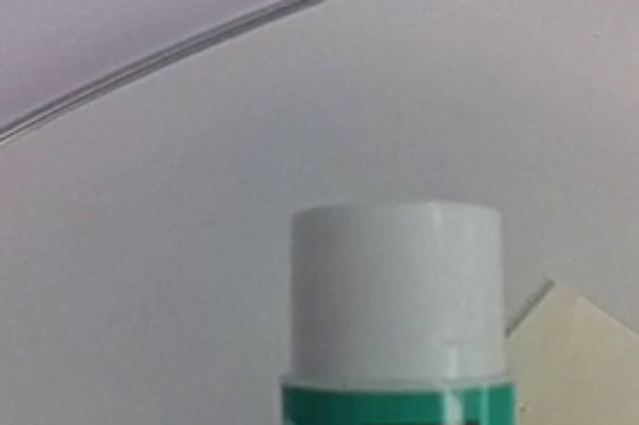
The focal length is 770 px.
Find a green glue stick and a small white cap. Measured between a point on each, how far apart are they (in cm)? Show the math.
Green glue stick: at (397, 385), depth ≈ 5.4 cm
Small white cap: at (397, 284), depth ≈ 5.5 cm
Offset across the image ≈ 0.7 cm
Depth offset = 5.5 − 5.4 = 0.1 cm
Total distance = √(offset across the image² + depth offset²) = √(0.7² + 0.1²) = 0.7 cm
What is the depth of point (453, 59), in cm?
66.0
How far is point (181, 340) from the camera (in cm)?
44.2
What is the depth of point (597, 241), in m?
0.54
